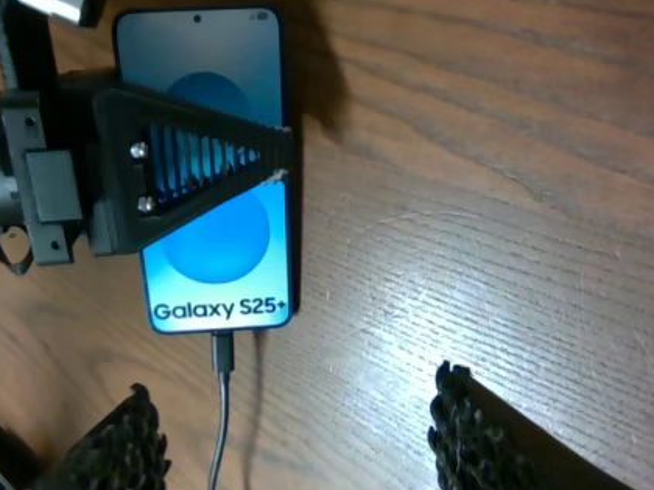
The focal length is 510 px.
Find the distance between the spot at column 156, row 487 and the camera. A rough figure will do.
Depth: 95 mm.
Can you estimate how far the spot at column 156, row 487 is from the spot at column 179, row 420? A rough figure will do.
Approximately 266 mm.
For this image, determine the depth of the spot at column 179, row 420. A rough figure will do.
That's 341 mm.
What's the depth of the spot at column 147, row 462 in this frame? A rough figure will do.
It's roughly 90 mm from the lens.
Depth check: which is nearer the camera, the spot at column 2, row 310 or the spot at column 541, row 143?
the spot at column 541, row 143
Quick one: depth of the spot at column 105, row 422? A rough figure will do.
The spot at column 105, row 422 sits about 79 mm away.
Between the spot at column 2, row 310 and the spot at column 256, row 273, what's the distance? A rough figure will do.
Around 329 mm, point to point.
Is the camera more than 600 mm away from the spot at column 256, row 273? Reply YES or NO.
NO
